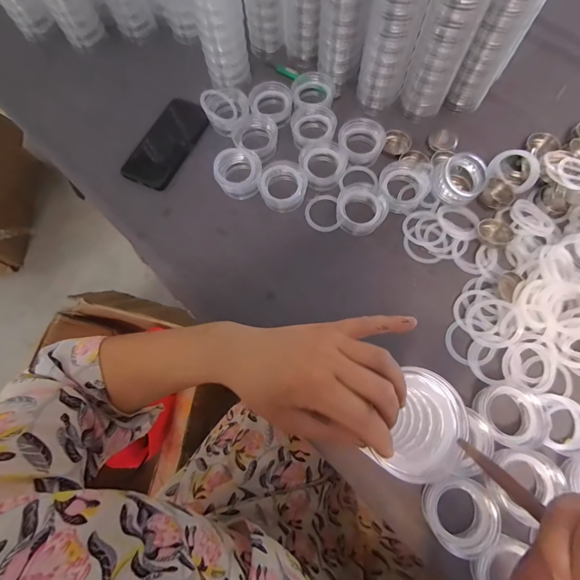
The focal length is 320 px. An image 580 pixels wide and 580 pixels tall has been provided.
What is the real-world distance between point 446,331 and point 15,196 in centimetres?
143.8

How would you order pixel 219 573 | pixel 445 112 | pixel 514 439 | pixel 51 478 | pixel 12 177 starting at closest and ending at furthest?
pixel 51 478
pixel 219 573
pixel 514 439
pixel 445 112
pixel 12 177

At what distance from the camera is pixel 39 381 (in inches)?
10.48

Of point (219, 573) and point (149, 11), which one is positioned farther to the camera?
point (149, 11)

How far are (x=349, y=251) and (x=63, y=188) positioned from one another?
1.297m

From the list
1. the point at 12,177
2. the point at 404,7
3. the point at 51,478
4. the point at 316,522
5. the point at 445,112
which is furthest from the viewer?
the point at 12,177

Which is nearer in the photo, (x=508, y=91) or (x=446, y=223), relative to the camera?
(x=446, y=223)

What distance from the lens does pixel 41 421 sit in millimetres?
236

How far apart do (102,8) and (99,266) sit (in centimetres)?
103.5

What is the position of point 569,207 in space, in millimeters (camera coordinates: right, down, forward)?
(378, -112, 433)

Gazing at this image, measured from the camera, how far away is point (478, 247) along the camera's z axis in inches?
17.10

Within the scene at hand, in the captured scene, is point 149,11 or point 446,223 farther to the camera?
point 149,11

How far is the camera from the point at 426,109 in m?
0.506

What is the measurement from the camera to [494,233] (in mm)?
431

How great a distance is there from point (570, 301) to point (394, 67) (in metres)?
0.393

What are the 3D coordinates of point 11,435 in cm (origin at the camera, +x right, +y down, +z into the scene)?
(-19.2, 10.0, 22.0)

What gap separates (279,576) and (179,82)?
2.288ft

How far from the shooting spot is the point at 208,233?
0.448 m

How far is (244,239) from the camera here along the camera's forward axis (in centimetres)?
44.7

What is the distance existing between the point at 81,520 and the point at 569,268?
558mm

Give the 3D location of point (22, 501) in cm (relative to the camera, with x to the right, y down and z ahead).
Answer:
(-15.8, 12.5, 18.9)

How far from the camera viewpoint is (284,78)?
58.0 centimetres

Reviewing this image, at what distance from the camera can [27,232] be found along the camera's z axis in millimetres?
1208
